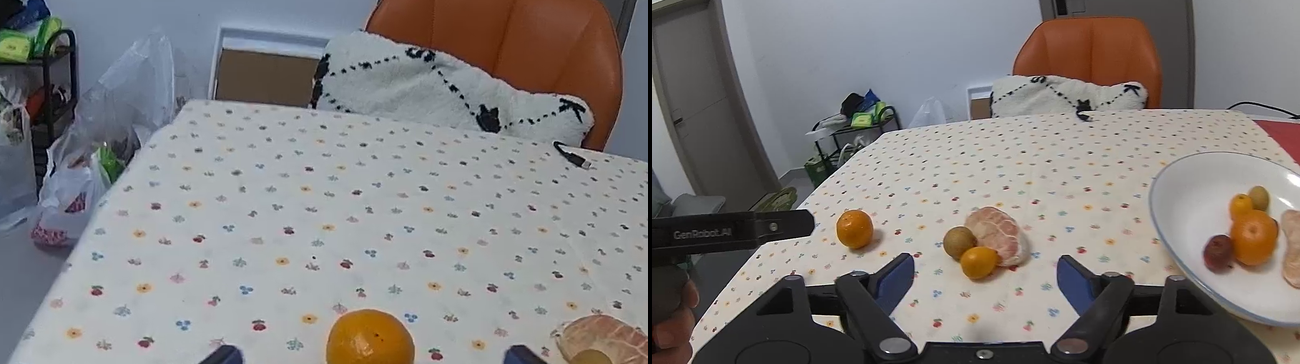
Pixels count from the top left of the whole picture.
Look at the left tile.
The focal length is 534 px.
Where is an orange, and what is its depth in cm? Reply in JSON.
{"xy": [369, 355], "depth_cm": 21.3}
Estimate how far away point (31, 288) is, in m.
1.197
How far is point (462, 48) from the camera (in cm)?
93.5
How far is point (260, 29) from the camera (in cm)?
156.3
